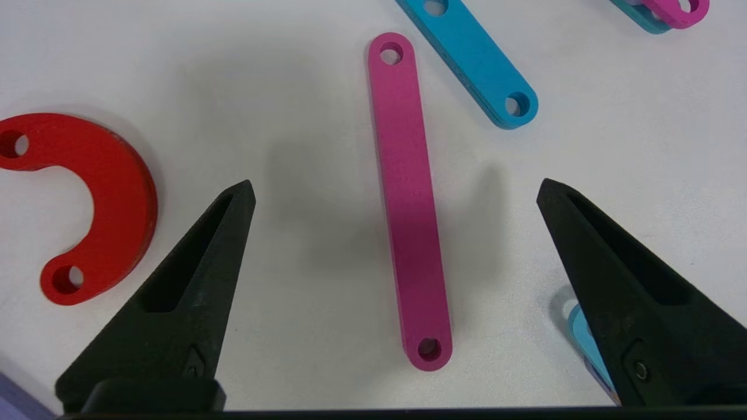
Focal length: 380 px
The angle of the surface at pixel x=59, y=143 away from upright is 87 degrees.
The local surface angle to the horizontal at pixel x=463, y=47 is 2 degrees.
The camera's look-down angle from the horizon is 84 degrees.
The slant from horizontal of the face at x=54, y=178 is 0 degrees.
